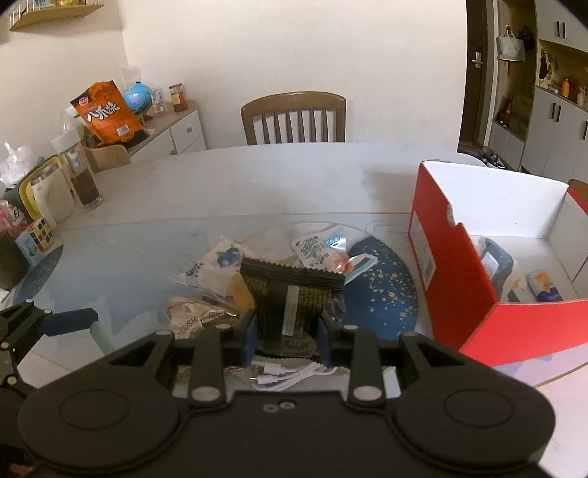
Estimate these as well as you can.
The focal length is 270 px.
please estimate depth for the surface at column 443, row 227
8.5 inches.
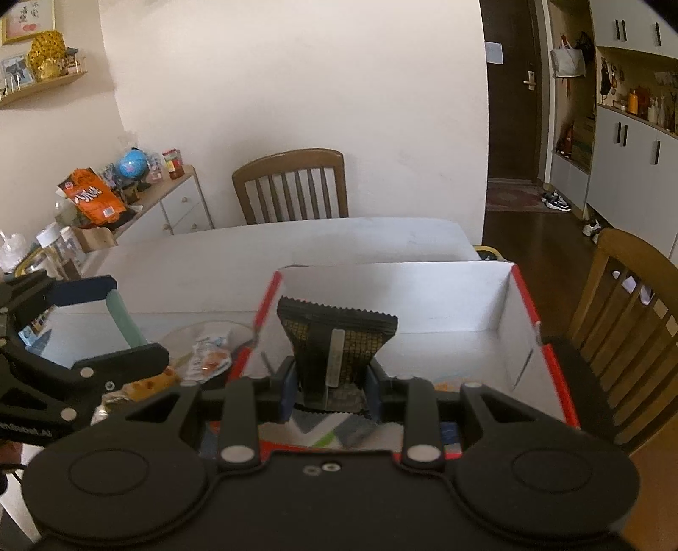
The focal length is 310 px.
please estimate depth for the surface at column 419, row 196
47.5 inches.
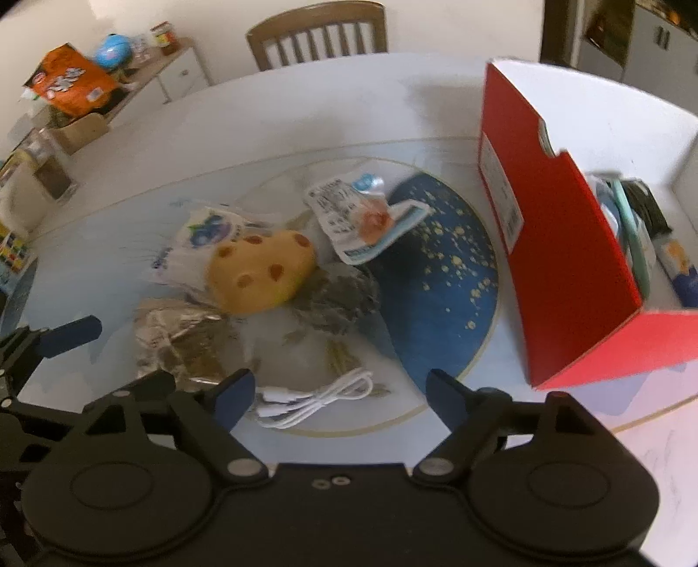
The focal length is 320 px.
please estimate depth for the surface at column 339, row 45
33.0 inches.
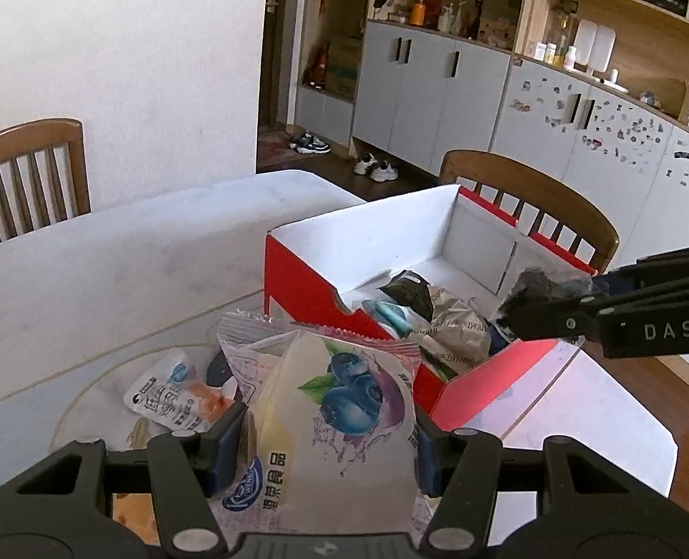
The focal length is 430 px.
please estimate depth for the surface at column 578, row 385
16.3 inches.
